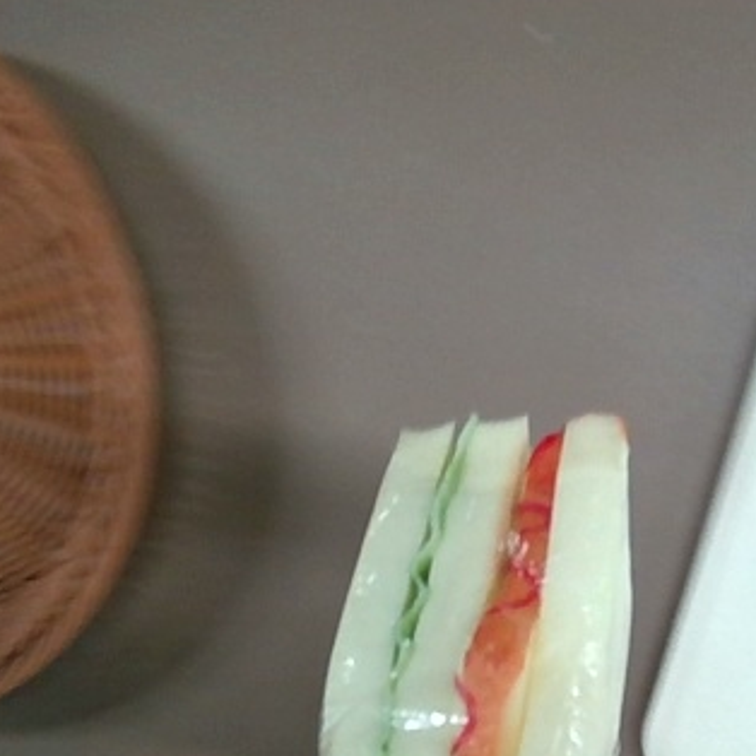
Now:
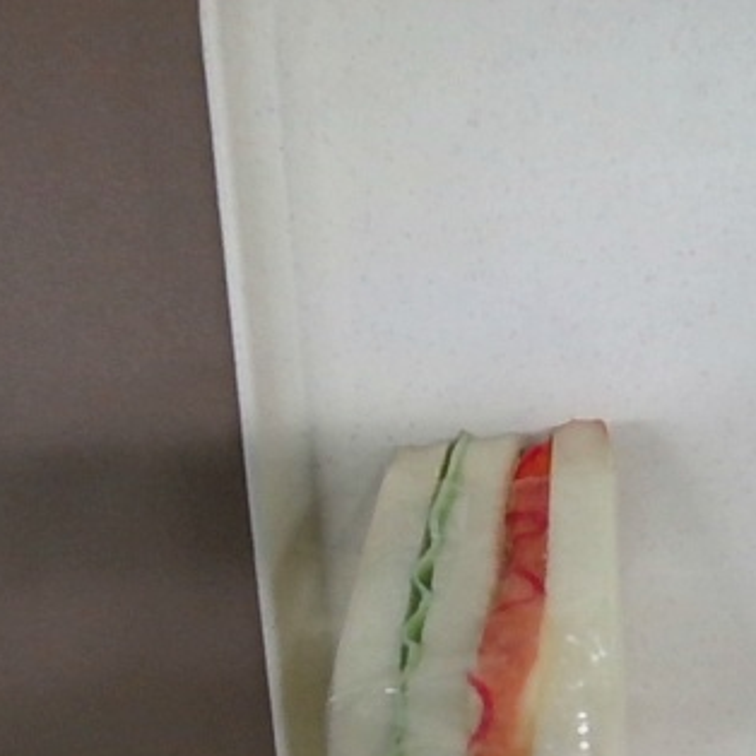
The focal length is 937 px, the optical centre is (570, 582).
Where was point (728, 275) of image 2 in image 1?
out of view
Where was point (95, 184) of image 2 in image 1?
[702, 311]
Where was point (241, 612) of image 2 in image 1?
[684, 530]
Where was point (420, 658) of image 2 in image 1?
moved
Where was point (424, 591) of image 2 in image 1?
moved
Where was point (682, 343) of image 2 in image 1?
out of view
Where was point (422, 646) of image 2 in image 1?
moved
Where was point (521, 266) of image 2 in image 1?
out of view
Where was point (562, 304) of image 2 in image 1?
out of view
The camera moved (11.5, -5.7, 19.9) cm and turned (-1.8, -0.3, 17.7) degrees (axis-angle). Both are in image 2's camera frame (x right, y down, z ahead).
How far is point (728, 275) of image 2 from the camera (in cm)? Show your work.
Match in image 1: out of view, so can't triangulate
Estimated depth ≈ 19.3 cm
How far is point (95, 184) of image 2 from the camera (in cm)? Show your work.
Match in image 1: (702, 311)
Lens distortion: small
With the camera's turn undone = (702, 311) rotated by (1.8, 0.3, -17.7) degrees = (614, 251)
Shift in x = 614 - 95 = 519 px
Pixels from centre = 614 - 570 = 44 px
Depth = (focal length × move right - pixels from centre × move ahead) / shift = (937 × 11.5 - 44 × 19.9) / 519 = (10775.5 - 875.6) / 519 = 9899.9 / 519 = 19.1 cm
